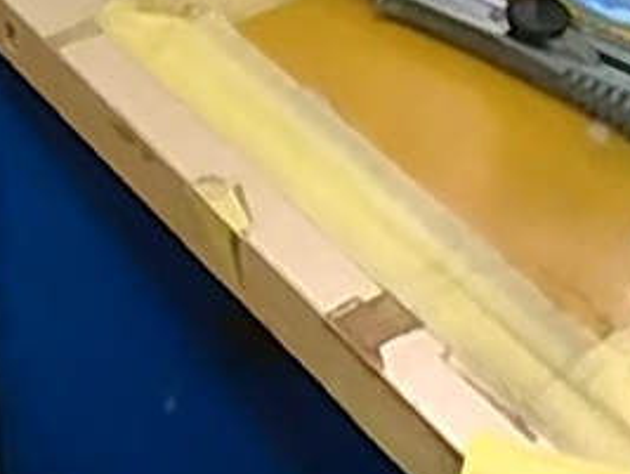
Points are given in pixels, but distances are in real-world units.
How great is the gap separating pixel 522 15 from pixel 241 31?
96mm

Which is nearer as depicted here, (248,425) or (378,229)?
(378,229)

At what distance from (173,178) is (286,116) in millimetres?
43

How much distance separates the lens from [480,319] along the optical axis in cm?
42.5

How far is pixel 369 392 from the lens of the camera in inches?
16.28

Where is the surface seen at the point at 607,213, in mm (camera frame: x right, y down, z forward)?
(89, -7, 458)

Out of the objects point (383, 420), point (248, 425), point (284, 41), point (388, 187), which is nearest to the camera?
point (383, 420)

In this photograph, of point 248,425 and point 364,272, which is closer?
point 364,272

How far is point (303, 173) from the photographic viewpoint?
0.46m

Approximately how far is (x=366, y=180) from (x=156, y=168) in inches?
2.70

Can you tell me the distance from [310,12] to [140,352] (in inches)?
17.99

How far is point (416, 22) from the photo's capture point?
1.692 feet

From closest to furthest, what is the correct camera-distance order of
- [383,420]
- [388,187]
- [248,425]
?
[383,420], [388,187], [248,425]

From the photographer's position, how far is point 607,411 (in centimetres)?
40.1

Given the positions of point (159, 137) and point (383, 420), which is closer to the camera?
point (383, 420)

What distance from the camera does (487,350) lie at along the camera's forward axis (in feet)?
1.37

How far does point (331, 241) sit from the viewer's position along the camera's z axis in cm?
44.2

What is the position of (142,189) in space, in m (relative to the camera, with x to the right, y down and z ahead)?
(-0.056, -0.015, 0.480)

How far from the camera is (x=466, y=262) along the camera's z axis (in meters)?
0.44

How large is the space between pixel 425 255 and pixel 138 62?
0.426 feet

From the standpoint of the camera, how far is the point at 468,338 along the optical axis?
420 millimetres

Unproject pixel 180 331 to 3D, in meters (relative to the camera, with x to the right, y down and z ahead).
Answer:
(-0.084, 0.059, 0.928)

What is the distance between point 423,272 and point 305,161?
5.8cm
